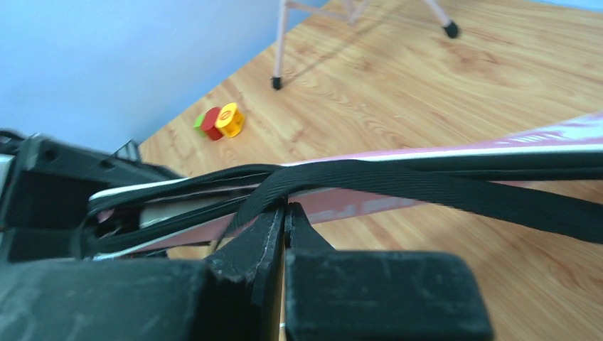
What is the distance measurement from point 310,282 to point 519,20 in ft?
1.993

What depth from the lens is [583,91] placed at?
36.4cm

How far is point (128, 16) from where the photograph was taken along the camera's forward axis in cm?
59.1

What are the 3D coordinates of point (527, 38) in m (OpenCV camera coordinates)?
(0.336, -0.192, 0.444)

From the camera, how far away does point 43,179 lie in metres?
0.200

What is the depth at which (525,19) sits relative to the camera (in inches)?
18.34

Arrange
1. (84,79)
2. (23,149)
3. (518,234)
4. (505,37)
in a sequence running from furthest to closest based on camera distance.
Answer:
(84,79) > (505,37) > (518,234) > (23,149)

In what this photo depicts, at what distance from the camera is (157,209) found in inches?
7.05

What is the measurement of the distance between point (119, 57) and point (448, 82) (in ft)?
2.052

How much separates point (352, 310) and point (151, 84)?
757 mm

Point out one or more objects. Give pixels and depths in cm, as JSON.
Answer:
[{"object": "strap", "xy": [427, 188], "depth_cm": 11.6}]

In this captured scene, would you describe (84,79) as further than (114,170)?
Yes

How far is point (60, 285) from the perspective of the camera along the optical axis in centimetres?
3.2

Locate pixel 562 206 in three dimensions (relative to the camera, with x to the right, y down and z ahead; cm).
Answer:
(9.3, 1.3, 10.7)

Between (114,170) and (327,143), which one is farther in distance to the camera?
(327,143)

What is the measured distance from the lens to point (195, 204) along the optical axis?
16.8cm

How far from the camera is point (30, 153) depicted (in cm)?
19.2

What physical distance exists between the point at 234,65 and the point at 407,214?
564 millimetres
